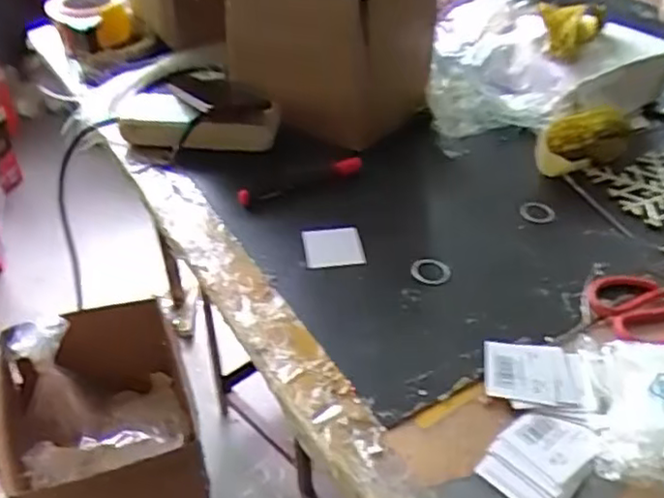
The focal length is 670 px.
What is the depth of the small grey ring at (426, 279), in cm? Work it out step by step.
Endpoints: (410, 268), (451, 275)
Actual size: about 3.8 cm
Size in the image = sqrt((451 - 410)^2 + (275 - 268)^2) = 42 px
Depth = focal length * actual size / size in the image = 670 * 3.8 / 42 = 60.6 cm
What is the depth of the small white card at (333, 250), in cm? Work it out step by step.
Endpoints: (303, 250), (362, 244)
Actual size: about 5.6 cm
Size in the image = sqrt((362 - 303)^2 + (250 - 244)^2) = 59 px
Depth = focal length * actual size / size in the image = 670 * 5.6 / 59 = 63.6 cm
